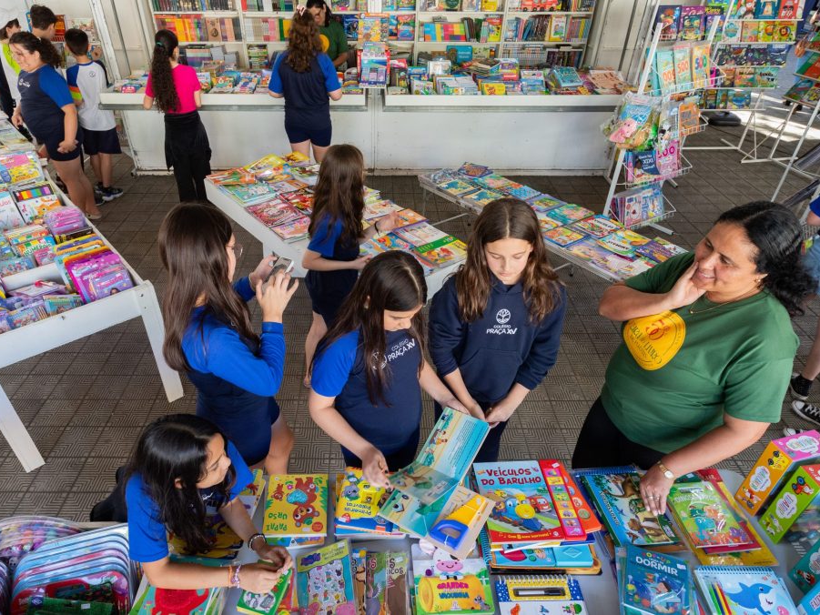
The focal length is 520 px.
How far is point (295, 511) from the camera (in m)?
1.593
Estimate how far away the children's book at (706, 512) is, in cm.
154.8
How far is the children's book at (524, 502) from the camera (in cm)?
155.4
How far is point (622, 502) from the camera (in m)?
1.575
